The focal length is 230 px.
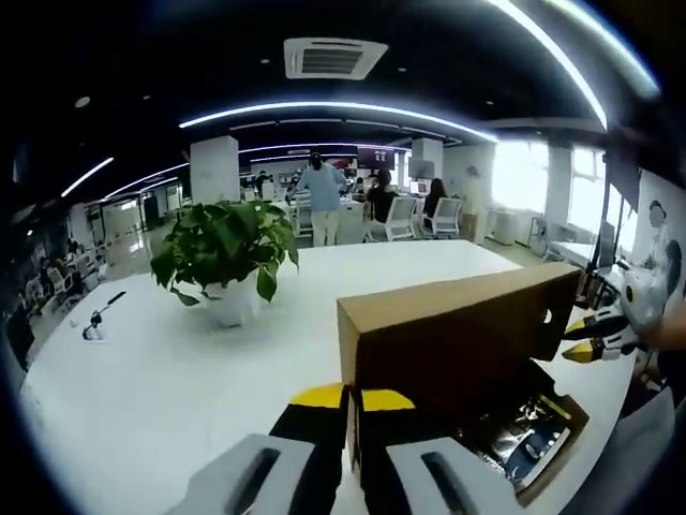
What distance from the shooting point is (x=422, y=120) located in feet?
12.90

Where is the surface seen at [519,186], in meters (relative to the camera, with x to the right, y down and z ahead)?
(3.579, -2.010, 3.602)

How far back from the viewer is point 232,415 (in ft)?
0.89

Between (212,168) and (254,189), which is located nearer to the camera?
(212,168)

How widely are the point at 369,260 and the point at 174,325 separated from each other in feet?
2.37

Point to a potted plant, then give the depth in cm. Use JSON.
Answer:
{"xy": [225, 252], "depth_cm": 37.2}

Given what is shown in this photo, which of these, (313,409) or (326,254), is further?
(326,254)

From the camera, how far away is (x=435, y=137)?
4901mm

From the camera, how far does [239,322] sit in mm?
488

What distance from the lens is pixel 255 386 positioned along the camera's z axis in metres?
0.33

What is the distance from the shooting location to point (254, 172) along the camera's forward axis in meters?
5.11

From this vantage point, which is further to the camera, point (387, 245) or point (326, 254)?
point (387, 245)

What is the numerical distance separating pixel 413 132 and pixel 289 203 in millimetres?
3999

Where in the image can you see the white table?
(139, 376)

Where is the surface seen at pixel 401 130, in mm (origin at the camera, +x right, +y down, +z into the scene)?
(1203, -3747, 4709)

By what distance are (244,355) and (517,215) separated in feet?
17.31

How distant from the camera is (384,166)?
9.820 feet

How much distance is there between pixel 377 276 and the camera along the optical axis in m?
0.75

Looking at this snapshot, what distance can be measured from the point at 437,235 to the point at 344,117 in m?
3.37
